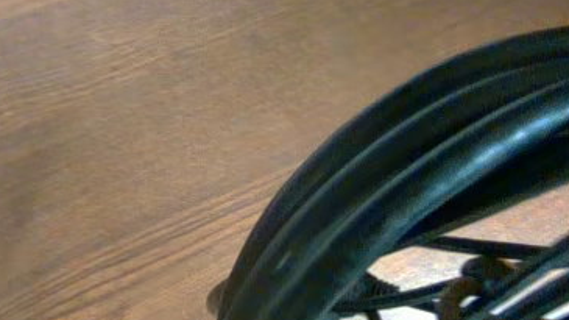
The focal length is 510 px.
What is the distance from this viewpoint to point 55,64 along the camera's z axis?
0.440 meters

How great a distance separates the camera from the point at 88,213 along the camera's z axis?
39.4 centimetres

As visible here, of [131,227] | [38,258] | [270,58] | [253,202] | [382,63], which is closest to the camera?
[38,258]

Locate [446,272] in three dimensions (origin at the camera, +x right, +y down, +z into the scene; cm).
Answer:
(14.4, 10.1, 46.1)

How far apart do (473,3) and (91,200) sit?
1.572ft

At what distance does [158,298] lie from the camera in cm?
38.1

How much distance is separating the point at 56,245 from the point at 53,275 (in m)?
0.024

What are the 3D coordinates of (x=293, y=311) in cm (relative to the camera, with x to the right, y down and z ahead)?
(0.1, 2.2, 7.3)

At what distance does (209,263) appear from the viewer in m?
0.405

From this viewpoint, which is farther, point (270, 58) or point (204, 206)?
point (270, 58)

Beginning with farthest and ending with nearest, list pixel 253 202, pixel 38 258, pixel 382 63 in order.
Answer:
1. pixel 382 63
2. pixel 253 202
3. pixel 38 258

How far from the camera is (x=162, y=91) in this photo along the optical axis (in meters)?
0.458

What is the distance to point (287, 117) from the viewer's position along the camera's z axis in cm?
48.3

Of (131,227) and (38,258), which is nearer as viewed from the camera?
(38,258)

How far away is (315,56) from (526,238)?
26.8 cm

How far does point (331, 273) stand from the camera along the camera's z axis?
0.242ft

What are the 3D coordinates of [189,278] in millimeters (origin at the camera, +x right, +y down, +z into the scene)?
(-76, 95, 395)

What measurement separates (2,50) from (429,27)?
435 mm

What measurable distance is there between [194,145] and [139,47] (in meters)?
0.111

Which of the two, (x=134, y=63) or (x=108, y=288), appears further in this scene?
(x=134, y=63)

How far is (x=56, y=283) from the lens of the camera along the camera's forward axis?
0.365 meters

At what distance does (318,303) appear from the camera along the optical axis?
0.242ft

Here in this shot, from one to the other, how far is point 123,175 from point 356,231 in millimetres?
371
